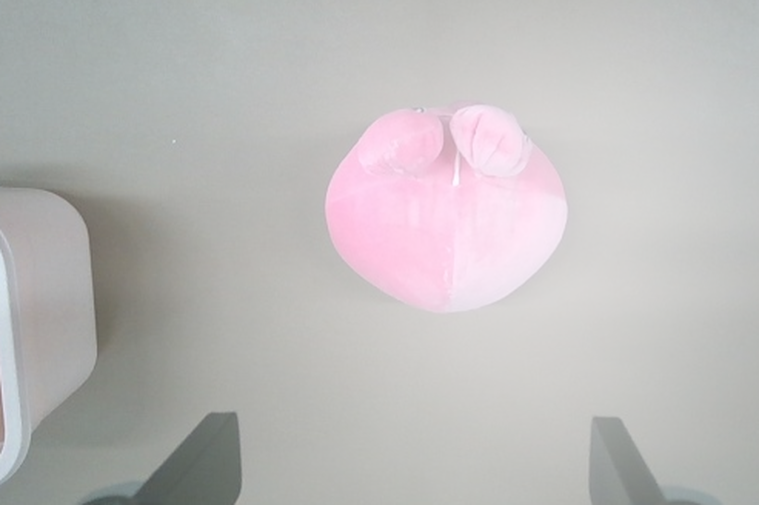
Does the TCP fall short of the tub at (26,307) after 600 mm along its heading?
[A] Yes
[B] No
B
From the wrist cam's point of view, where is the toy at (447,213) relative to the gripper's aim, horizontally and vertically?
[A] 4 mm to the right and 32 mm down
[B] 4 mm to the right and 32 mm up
B
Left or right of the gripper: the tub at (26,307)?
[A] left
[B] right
A
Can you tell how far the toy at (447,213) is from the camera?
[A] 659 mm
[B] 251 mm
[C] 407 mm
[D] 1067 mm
C
